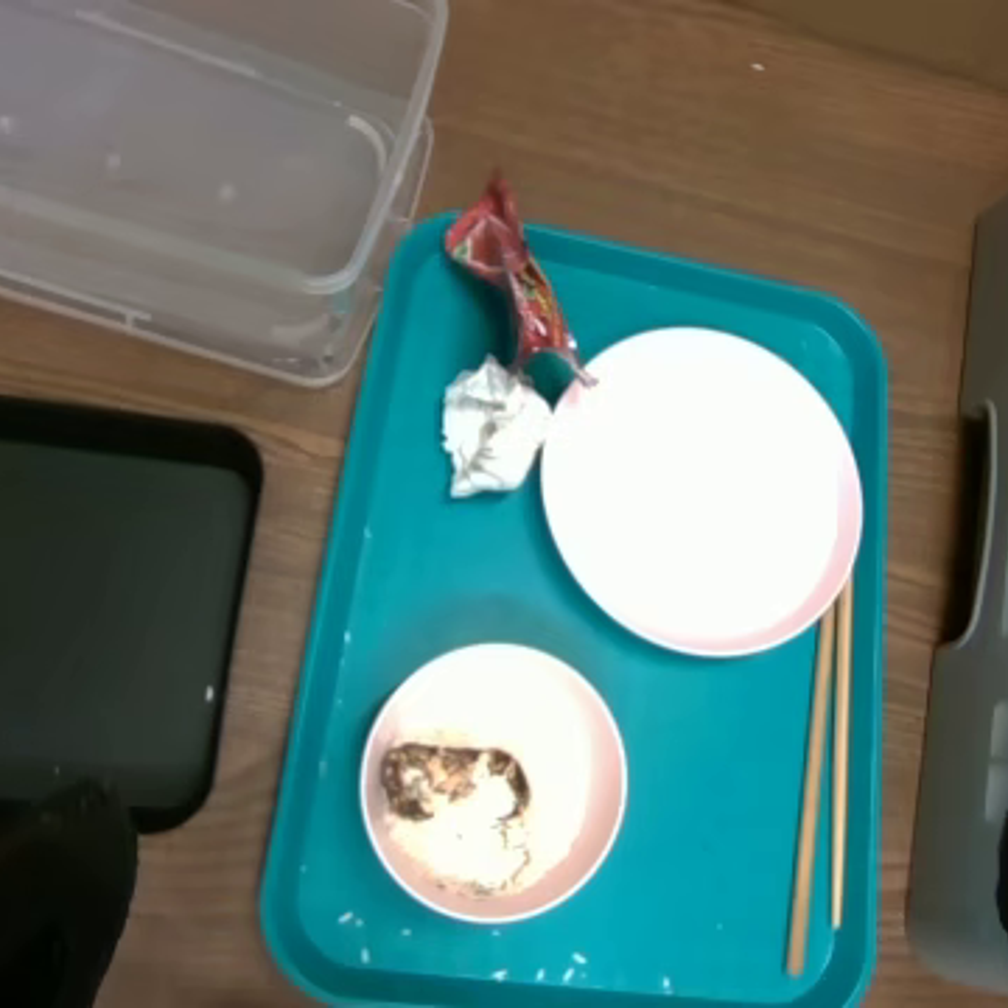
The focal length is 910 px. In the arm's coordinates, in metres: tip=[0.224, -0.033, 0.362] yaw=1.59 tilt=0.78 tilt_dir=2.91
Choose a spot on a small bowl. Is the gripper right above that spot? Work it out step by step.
Small bowl: at (497, 695)
Where the gripper would land: (382, 790)
Gap right in the image ≈ 0.053 m
Gap up in the image ≈ 0.045 m
Image right, in the arm's axes = (cos(yaw), sin(yaw)) = (cos(1.59), sin(1.59)) = (-0.019, 1.000)
Image up, in the arm's axes = (-sin(yaw), cos(yaw)) = (-1.000, -0.019)
Move = gap right · image right + gap up · image up = 0.053 · (-0.019, 1.000) + 0.045 · (-1.000, -0.019) = (-0.046, 0.052) m
Target = tip + move = (0.224, -0.033) + (-0.046, 0.052) = (0.178, 0.019) m
Distance to move = √((-0.046)² + 0.052²) = 0.069 m
Lined up (within 0.02 m)? 0.069 ≥ 0.02, so no
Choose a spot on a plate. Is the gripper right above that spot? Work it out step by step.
Plate: at (701, 477)
Where the gripper would land: (382, 790)
Gap right in the image ≈ 0.167 m
Gap up in the image ≈ 0.172 m
Image right, in the arm's axes = (cos(yaw), sin(yaw)) = (cos(1.59), sin(1.59)) = (-0.019, 1.000)
Image up, in the arm's axes = (-sin(yaw), cos(yaw)) = (-1.000, -0.019)
Move = gap right · image right + gap up · image up = 0.167 · (-0.019, 1.000) + 0.172 · (-1.000, -0.019) = (-0.175, 0.164) m
Target = tip + move = (0.224, -0.033) + (-0.175, 0.164) = (0.049, 0.131) m
Distance to move = √((-0.175)² + 0.164²) = 0.240 m
Lined up (within 0.02 m)? 0.240 ≥ 0.02, so no
